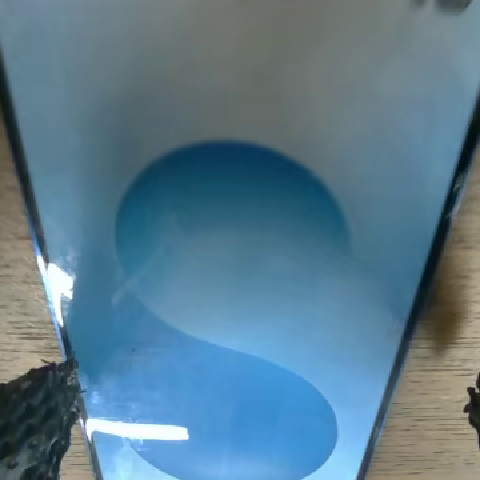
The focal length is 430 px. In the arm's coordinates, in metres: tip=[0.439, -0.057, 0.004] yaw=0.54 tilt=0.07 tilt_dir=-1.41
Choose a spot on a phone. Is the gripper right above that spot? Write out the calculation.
Phone: at (244, 132)
Going straight down, the gripper lands at: (279, 359)
Gap right in the picture ≈ -0.006 m
Gap up in the picture ≈ 0.055 m
Picture right, in the arm's axes = (cos(yaw), sin(yaw)) = (cos(0.54), sin(0.54)) = (0.858, 0.514)
Picture up, in the arm's axes = (-sin(yaw), cos(yaw)) = (-0.514, 0.858)
Move = gap right × picture right + gap up × picture up = -0.006 × (0.858, 0.514) + 0.055 × (-0.514, 0.858) = (-0.033, 0.044) m
Goal = tip + move = (0.439, -0.057) + (-0.033, 0.044) = (0.406, -0.013) m
Length of the move = √((-0.033)² + 0.044²) = 0.055 m
Lined up (within 0.02 m)? 0.055 ≥ 0.02, so no
